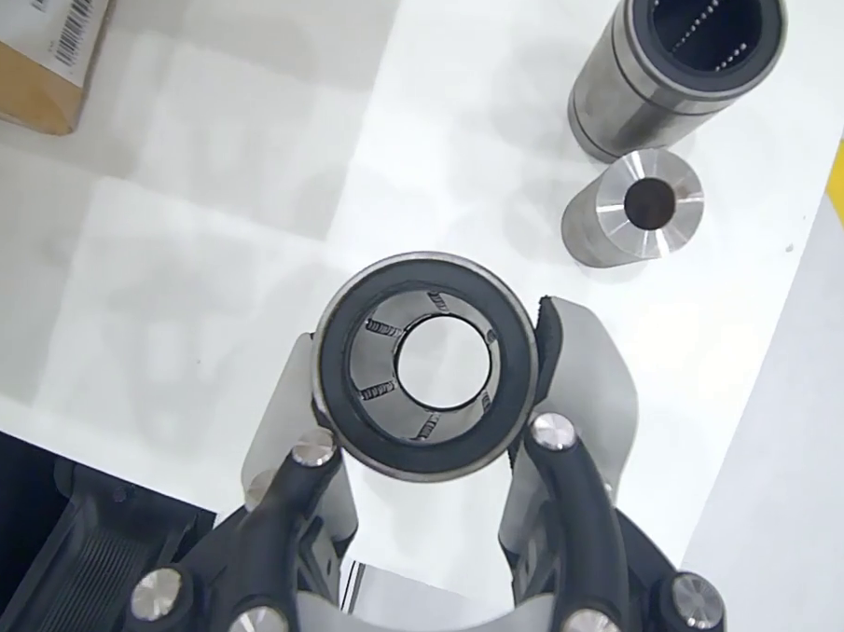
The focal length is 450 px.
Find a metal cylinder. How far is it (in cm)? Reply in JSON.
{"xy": [643, 209], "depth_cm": 15.2}
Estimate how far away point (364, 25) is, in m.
0.198
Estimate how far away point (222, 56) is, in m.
0.202
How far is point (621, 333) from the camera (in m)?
0.202
